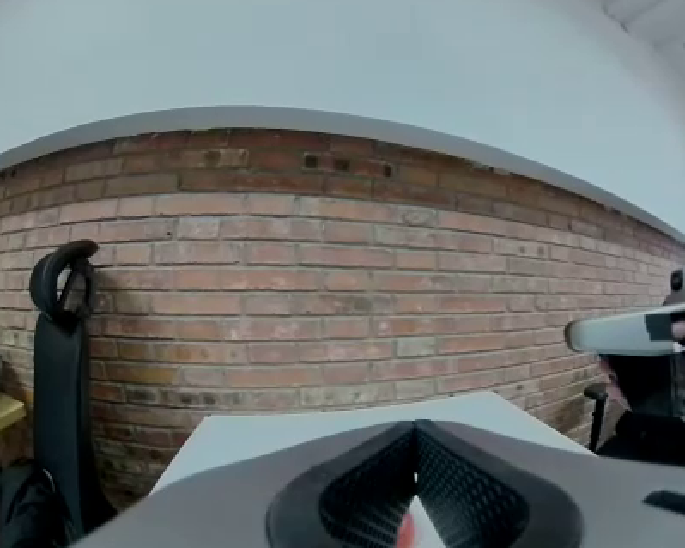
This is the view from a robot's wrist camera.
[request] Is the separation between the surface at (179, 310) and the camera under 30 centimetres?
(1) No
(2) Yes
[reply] 1
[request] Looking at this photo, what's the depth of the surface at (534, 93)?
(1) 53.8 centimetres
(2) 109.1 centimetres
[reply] 1
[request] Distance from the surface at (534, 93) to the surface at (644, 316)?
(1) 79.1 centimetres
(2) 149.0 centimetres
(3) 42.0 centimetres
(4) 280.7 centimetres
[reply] 1
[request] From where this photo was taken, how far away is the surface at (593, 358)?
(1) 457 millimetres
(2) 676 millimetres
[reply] 2
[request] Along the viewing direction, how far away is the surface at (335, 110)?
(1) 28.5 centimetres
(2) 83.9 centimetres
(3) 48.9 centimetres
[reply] 3
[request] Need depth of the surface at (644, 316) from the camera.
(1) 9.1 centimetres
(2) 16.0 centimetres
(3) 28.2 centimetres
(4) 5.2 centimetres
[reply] 1
